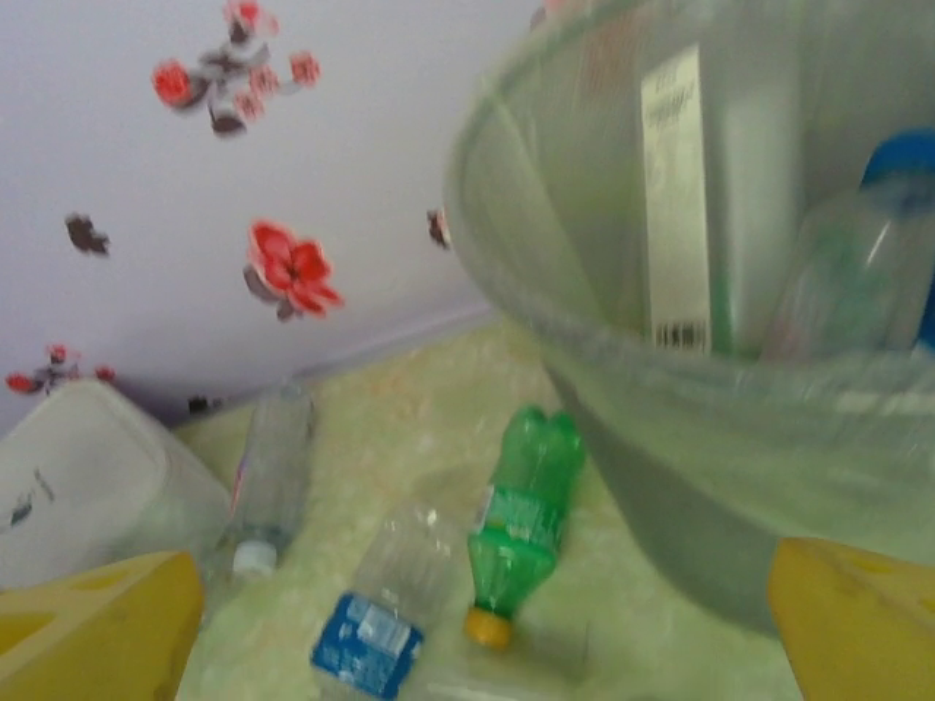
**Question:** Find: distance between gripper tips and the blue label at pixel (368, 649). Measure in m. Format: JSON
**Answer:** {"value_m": 0.298}

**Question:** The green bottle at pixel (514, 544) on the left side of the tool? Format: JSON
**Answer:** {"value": false}

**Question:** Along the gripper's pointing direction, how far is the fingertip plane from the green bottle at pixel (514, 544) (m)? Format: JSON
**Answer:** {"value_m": 0.208}

